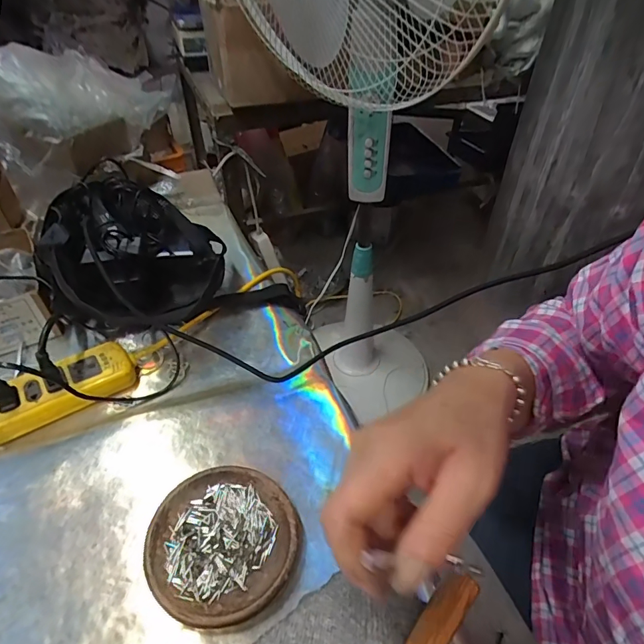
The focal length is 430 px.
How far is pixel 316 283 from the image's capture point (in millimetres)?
1296

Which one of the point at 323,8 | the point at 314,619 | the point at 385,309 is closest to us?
the point at 314,619

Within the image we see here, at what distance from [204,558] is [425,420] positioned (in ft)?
0.74

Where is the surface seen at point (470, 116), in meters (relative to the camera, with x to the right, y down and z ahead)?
(0.756, -1.043, 2.197)

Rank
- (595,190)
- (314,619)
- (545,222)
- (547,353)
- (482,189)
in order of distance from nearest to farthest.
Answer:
1. (314,619)
2. (547,353)
3. (595,190)
4. (545,222)
5. (482,189)

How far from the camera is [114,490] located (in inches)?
14.81

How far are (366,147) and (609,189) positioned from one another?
0.48 m

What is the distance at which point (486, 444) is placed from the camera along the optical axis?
0.22 meters

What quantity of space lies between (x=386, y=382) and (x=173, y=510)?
30.99 inches

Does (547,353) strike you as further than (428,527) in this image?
Yes

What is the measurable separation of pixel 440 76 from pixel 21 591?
1.934 ft

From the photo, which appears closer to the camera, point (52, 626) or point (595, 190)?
point (52, 626)

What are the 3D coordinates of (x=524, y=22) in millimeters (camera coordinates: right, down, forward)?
(482, -713, 1028)

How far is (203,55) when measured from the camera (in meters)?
0.93

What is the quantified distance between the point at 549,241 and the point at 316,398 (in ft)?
2.41

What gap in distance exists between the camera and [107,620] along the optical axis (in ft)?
1.01

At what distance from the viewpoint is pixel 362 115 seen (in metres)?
0.65

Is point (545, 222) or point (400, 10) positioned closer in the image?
point (400, 10)

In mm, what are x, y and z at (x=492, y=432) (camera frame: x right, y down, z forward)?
(87, 56, 221)

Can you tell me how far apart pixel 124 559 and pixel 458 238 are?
149.0 centimetres

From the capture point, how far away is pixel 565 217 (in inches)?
34.09

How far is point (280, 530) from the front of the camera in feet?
1.12

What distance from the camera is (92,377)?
1.463 ft
